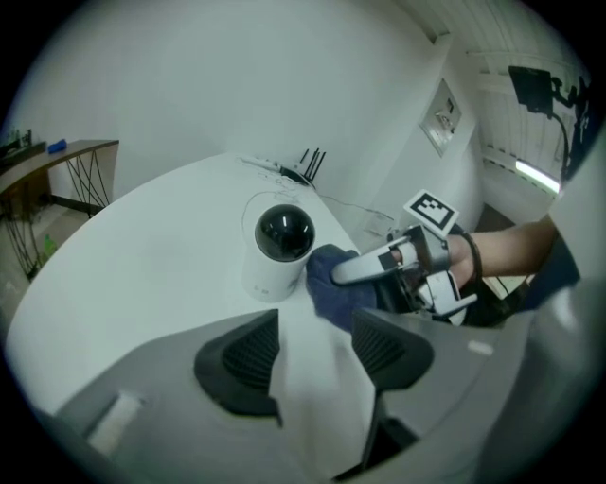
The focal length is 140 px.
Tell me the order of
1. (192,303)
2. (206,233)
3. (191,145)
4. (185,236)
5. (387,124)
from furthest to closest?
(387,124)
(191,145)
(206,233)
(185,236)
(192,303)

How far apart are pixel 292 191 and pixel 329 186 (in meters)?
0.589

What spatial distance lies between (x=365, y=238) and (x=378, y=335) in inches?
52.59

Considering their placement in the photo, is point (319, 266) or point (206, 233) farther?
point (206, 233)

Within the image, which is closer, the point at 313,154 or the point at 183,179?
the point at 183,179

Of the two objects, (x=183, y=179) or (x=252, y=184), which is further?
(x=252, y=184)

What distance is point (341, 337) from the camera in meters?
0.166

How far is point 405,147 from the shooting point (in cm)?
82.6

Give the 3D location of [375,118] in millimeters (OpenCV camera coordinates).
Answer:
(494, -908, 818)

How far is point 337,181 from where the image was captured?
1082 millimetres

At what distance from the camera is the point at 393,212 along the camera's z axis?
1178mm

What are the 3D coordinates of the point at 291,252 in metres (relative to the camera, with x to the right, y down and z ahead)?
(-0.018, 0.013, 0.138)

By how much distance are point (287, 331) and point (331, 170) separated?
109.8 cm

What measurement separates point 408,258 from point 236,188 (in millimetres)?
460

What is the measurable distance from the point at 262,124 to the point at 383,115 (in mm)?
893

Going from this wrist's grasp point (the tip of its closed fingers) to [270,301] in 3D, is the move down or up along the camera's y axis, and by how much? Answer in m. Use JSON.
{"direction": "down", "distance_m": 0.024}

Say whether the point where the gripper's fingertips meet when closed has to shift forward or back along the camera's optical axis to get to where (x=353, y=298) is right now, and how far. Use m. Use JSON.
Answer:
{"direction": "forward", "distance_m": 0.050}

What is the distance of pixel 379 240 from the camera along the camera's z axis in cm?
136.4

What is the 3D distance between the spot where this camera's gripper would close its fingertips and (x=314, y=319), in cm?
8.4

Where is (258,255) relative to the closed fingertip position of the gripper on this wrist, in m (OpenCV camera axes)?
(-0.059, -0.037, 0.029)

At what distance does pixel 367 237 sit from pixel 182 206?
1341 mm

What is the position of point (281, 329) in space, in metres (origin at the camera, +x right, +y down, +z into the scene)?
(-0.032, 0.105, 0.147)

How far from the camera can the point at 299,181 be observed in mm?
786

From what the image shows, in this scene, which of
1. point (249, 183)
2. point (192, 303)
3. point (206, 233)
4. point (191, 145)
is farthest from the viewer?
point (191, 145)

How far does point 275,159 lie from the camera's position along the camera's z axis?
2.925 ft

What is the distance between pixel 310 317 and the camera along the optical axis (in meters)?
0.175

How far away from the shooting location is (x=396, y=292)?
170 millimetres
